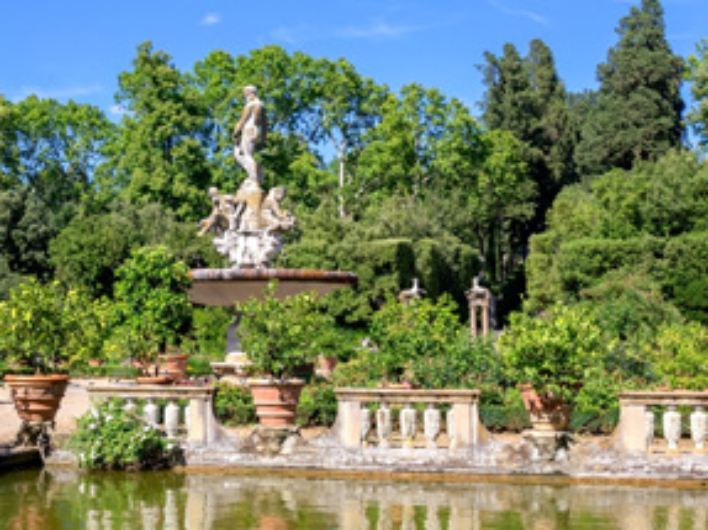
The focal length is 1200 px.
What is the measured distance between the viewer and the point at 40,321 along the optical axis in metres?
19.5

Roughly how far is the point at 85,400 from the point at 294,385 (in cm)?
821

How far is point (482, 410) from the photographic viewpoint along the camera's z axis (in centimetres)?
1668

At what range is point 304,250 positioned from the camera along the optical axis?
37047mm

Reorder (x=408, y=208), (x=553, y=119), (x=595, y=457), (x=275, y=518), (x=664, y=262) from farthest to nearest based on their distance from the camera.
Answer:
(x=553, y=119) → (x=408, y=208) → (x=664, y=262) → (x=595, y=457) → (x=275, y=518)

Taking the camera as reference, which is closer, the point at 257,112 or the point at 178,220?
the point at 257,112

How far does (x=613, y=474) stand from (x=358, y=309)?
20.4m

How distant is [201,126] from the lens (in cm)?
4795

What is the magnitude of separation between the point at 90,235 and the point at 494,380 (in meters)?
22.7

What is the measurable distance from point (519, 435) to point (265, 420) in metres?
3.61

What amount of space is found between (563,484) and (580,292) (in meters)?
21.3

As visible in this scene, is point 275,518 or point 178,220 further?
point 178,220

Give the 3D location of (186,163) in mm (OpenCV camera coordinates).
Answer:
(-6564, -3951, 46519)

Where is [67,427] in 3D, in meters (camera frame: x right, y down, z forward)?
(-4.11, 2.34, 17.10)

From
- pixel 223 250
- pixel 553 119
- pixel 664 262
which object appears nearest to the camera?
pixel 223 250

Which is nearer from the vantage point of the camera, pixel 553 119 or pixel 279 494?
pixel 279 494

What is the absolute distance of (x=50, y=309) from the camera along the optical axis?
19.8m

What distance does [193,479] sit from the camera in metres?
14.5

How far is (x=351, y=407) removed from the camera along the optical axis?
48.3ft

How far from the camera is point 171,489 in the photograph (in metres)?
13.7

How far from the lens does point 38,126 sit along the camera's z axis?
165 feet

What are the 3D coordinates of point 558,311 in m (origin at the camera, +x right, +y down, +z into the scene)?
(2.70, 0.61, 16.26)

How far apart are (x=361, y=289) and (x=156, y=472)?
2124 centimetres
